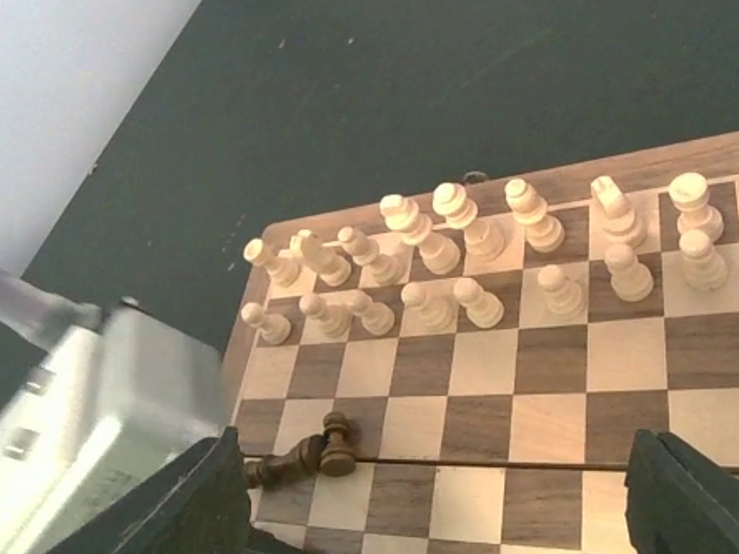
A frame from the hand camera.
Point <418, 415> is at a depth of 289 mm.
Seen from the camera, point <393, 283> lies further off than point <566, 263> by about 48 mm.
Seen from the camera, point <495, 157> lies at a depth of 370 mm.
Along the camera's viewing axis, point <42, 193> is 703 mm out.
